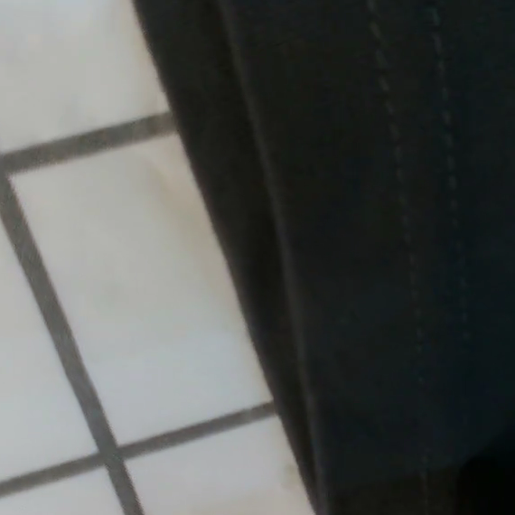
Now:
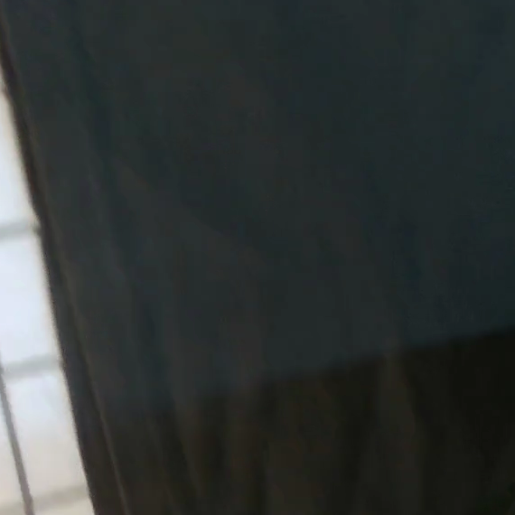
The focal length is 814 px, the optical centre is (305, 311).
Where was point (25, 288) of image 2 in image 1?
out of view
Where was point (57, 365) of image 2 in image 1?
out of view
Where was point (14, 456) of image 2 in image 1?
out of view
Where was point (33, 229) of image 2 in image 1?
out of view
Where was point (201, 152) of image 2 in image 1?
out of view
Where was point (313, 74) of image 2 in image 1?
out of view
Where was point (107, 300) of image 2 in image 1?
out of view
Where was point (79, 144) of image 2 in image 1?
out of view
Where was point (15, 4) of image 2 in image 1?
out of view
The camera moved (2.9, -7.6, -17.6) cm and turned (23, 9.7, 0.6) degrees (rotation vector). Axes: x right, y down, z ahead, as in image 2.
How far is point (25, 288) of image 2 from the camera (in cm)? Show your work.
Match in image 1: out of view, so can't triangulate
Depth by eye: about 23.5 cm
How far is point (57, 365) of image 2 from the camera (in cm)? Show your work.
Match in image 1: out of view, so can't triangulate
Depth by eye: about 24.0 cm
